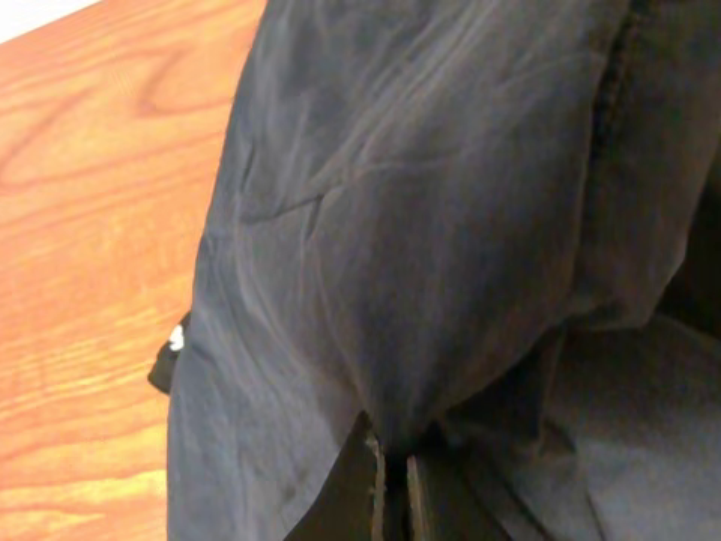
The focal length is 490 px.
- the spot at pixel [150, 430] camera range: 0.317m
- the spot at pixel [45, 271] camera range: 0.349m
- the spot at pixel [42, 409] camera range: 0.339m
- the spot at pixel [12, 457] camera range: 0.341m
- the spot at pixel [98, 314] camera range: 0.335m
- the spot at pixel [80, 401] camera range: 0.332m
